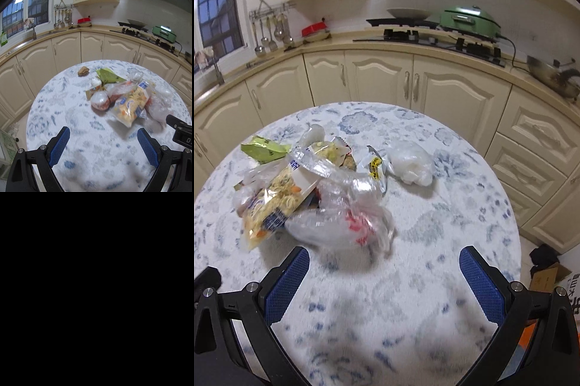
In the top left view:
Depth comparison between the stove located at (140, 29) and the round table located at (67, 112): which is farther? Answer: The stove.
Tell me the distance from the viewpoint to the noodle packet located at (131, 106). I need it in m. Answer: Around 0.190m.
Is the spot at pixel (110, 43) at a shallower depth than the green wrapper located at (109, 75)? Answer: No.
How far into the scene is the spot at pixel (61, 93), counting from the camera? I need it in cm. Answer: Around 29.8cm.
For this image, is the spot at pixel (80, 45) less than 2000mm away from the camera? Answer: Yes.
